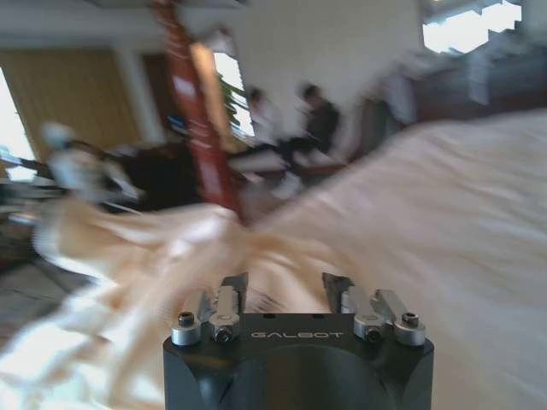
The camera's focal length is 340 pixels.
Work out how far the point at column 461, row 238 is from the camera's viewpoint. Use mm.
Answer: 494
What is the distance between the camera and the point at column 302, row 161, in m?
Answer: 3.467
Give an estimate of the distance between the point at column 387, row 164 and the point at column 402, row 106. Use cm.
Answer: 216.2
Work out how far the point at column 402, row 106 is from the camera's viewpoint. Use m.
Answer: 2.908
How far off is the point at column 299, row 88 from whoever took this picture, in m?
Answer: 4.059
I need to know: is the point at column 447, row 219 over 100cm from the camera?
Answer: No
